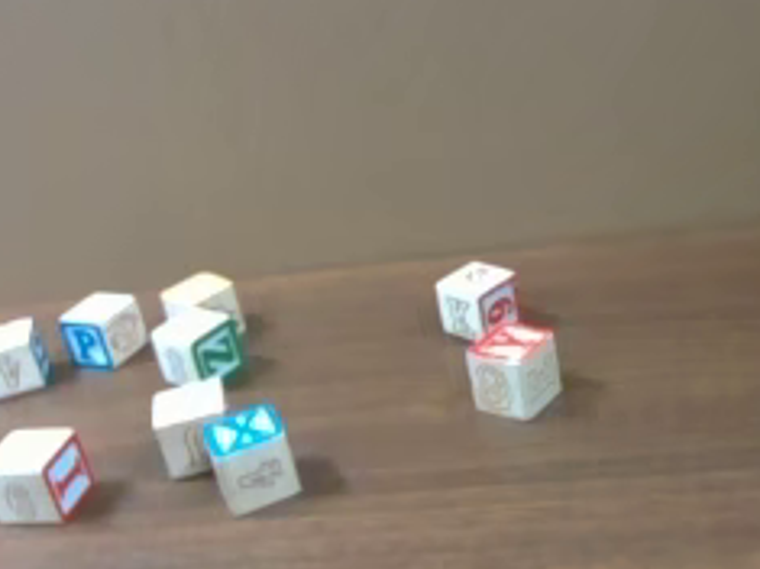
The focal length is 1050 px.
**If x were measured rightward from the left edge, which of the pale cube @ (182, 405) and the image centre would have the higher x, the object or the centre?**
the centre

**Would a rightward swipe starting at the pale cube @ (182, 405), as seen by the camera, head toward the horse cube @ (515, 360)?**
yes

